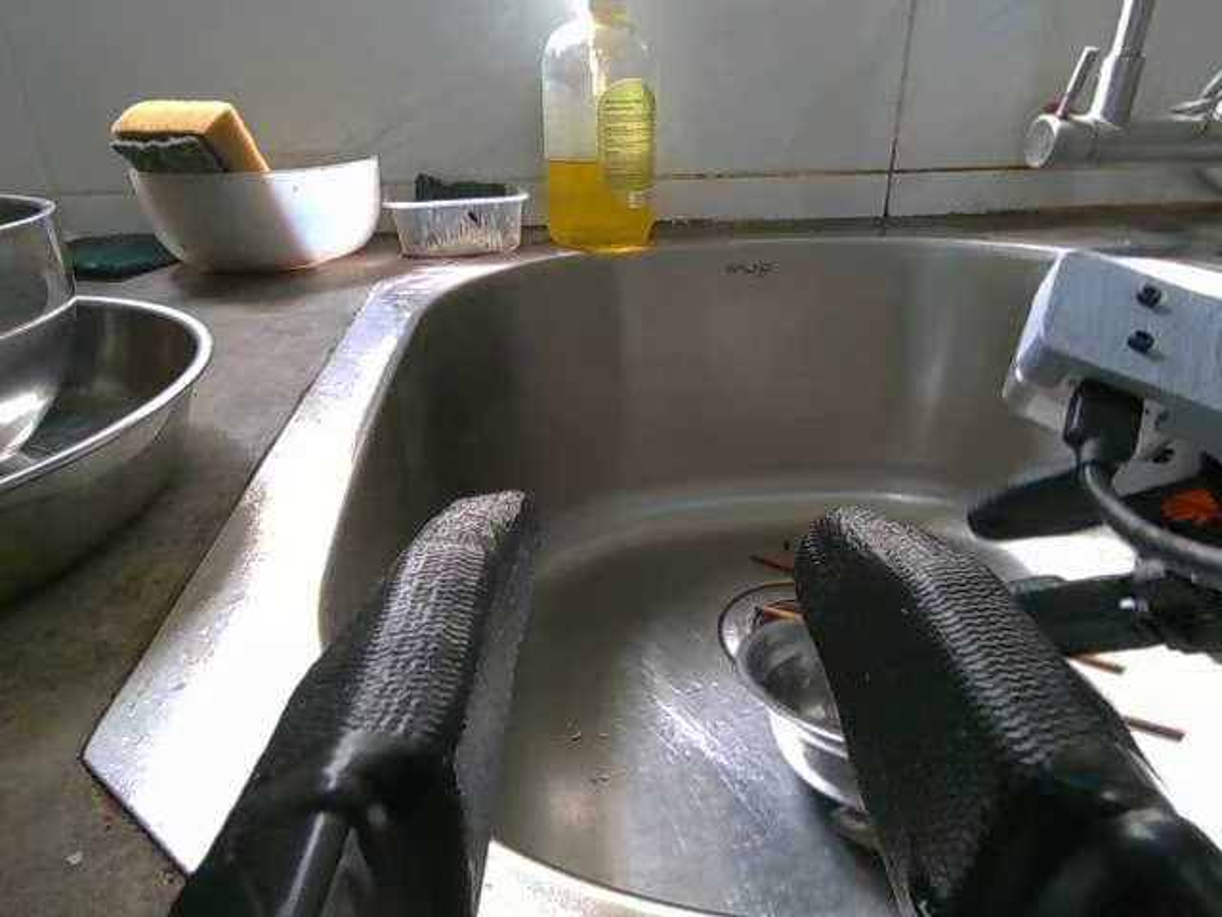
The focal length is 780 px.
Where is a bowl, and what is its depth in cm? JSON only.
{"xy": [281, 218], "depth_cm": 40.4}
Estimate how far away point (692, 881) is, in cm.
31.3
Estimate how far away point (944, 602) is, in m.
0.071
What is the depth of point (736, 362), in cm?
52.1
